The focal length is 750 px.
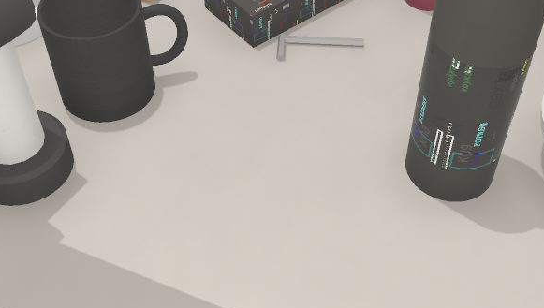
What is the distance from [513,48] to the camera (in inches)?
19.39

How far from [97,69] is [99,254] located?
0.503 ft

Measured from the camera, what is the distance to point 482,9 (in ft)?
1.56

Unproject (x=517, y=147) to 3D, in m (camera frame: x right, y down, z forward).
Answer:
(0.217, -0.006, 0.657)

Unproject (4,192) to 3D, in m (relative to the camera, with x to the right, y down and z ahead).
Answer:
(-0.208, 0.030, 0.604)

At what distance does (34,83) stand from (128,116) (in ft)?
0.33

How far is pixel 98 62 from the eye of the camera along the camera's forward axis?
2.059ft

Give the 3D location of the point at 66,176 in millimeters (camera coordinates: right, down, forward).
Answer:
(-168, 18, 631)

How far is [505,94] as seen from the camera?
0.53 metres

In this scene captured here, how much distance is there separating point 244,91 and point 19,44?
230 mm

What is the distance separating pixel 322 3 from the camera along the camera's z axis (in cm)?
77.2

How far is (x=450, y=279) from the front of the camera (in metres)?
0.57

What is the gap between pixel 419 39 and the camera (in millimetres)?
752

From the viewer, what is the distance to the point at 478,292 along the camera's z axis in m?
0.56

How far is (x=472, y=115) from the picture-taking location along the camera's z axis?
0.54 m
